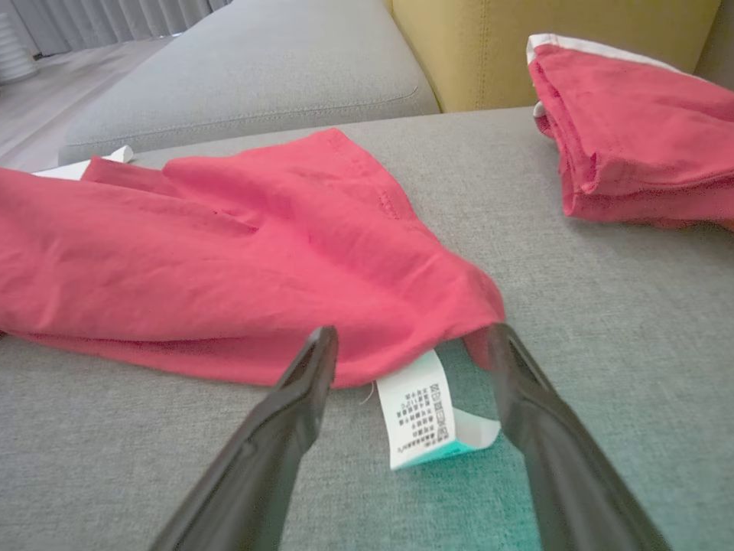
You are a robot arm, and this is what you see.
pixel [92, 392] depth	15.9 cm.
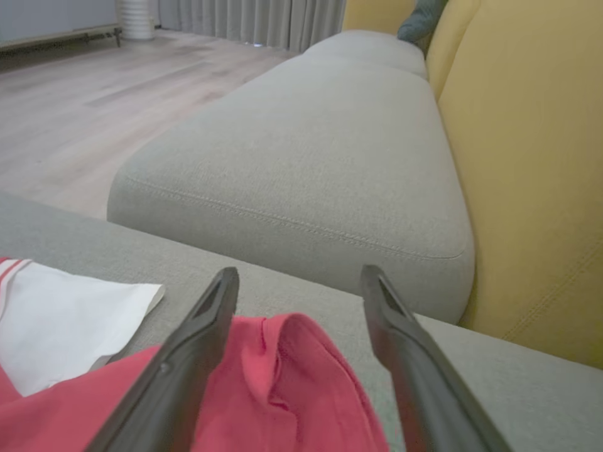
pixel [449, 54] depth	123.3 cm.
